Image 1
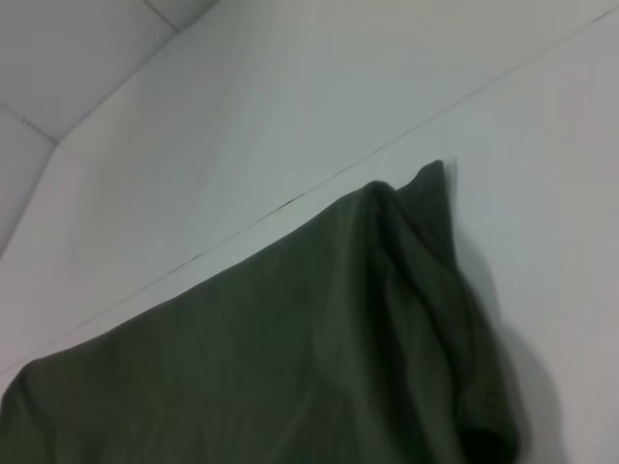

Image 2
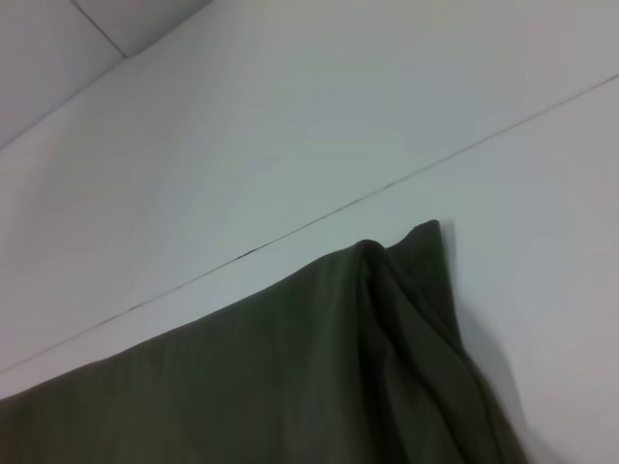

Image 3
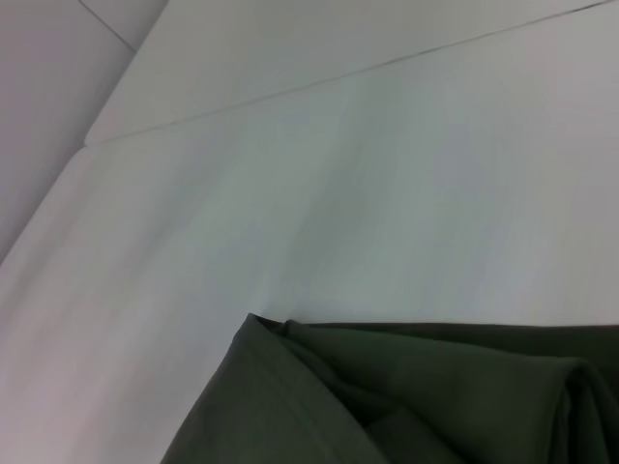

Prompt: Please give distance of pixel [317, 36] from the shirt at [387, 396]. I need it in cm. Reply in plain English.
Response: Roughly 39.0 centimetres.

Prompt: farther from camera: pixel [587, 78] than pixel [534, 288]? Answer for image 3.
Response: yes

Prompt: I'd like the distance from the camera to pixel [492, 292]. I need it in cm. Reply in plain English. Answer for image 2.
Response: 27.6 centimetres from the camera.

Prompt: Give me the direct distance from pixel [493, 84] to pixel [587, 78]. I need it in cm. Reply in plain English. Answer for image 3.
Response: Approximately 6.0 centimetres.

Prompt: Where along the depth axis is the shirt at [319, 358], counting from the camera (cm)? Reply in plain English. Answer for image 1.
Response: It's about 33.4 centimetres away.

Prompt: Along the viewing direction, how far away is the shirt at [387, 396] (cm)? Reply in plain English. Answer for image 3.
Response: It's roughly 29.9 centimetres from the lens.

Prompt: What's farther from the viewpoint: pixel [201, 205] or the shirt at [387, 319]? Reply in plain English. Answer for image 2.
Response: Pixel [201, 205] is further.

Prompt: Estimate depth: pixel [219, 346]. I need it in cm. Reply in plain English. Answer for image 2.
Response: 34.4 centimetres, roughly.

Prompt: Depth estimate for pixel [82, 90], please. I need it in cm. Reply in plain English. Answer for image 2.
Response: 99.2 centimetres or so.

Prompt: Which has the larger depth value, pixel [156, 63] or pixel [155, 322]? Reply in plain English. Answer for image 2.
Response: I'd go with pixel [156, 63].

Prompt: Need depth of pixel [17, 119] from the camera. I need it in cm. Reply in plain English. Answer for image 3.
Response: Looks like 83.1 centimetres.

